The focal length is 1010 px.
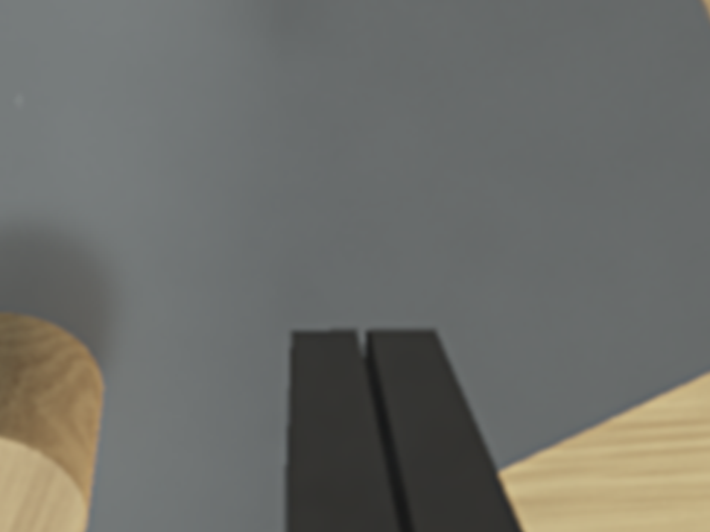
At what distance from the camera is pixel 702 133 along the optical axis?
0.123m

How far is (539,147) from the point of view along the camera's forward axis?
0.397 ft

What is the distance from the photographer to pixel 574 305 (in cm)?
13.6

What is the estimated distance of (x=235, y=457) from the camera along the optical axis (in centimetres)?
14.5

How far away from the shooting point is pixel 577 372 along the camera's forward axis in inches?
5.61

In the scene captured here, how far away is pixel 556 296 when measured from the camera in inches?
5.29
